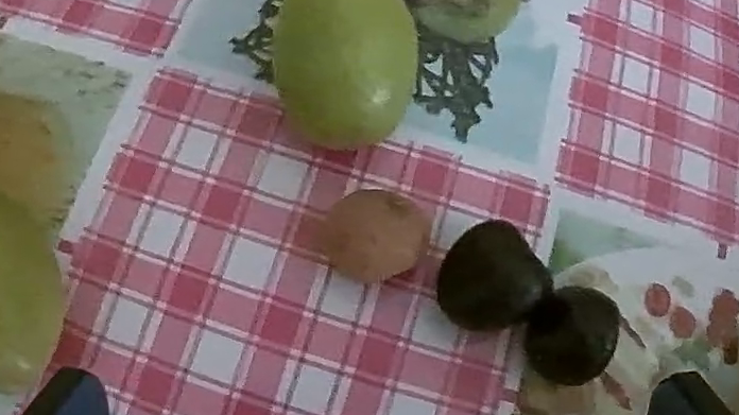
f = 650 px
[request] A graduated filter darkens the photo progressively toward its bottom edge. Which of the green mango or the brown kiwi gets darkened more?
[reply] The brown kiwi
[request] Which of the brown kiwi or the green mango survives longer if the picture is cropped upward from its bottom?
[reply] The green mango
